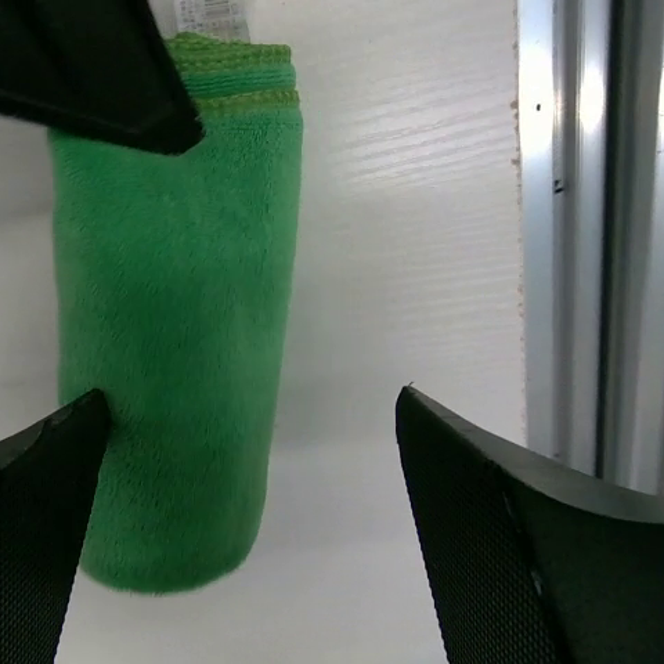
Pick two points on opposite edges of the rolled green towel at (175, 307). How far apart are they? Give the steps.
Physical size ≈ 15.9 cm
Edge pixels: (175, 36), (175, 591)
Size in the image = 591 - 36 = 555 px
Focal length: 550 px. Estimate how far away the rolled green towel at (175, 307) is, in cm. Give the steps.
Depth = focal length * physical size / size in the image = 550 * 15.9 / 555 = 15.8 cm
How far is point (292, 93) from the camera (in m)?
0.16
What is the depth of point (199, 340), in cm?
15.3
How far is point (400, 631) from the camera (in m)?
0.26
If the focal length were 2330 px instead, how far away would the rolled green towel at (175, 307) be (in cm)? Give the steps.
Depth = focal length * physical size / size in the image = 2330 * 15.9 / 555 = 66.8 cm
